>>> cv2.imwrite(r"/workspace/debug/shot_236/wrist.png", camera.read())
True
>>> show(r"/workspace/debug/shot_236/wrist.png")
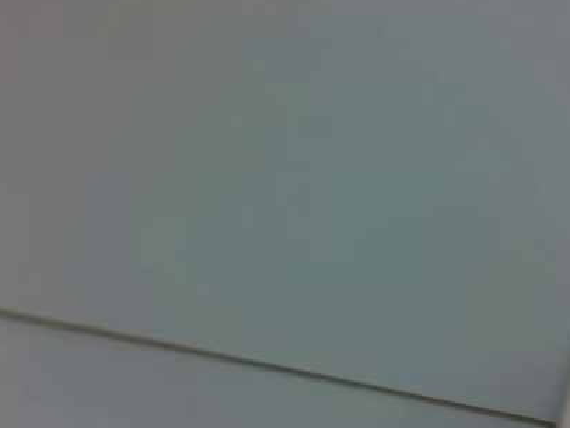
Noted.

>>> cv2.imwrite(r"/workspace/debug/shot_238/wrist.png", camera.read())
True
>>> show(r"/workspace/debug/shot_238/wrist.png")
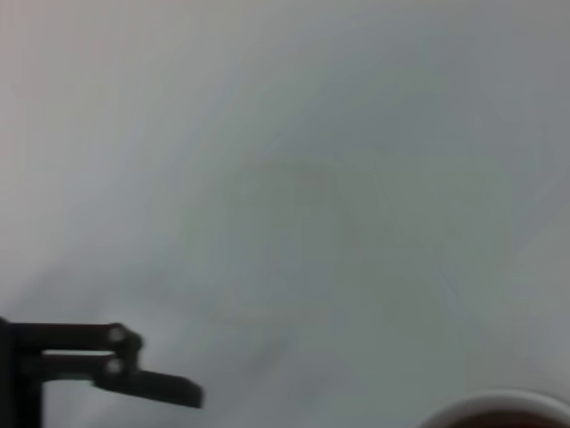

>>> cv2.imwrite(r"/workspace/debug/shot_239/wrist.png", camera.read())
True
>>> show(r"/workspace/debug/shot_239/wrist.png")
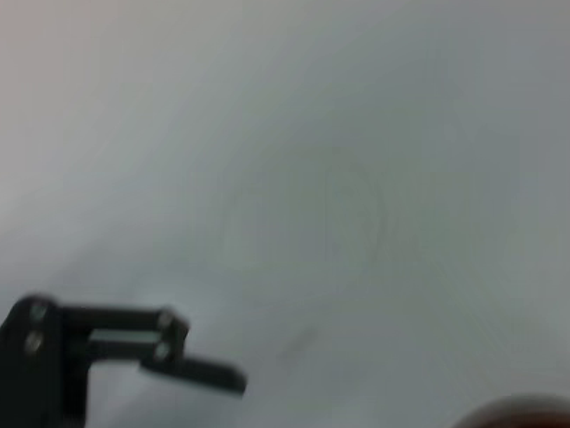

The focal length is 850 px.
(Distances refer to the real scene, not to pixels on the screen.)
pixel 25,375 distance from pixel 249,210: 16.1 cm.
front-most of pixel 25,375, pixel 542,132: Pixel 25,375.
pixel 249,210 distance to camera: 40.6 cm.
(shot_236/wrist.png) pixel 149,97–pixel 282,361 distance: 18.8 cm.
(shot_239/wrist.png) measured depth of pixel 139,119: 45.1 cm.
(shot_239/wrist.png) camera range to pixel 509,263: 35.3 cm.
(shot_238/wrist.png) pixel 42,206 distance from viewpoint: 44.2 cm.
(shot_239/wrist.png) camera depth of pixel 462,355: 34.3 cm.
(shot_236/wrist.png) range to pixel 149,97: 53.2 cm.
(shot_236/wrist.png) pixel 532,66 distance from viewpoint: 52.2 cm.
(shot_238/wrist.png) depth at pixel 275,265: 38.4 cm.
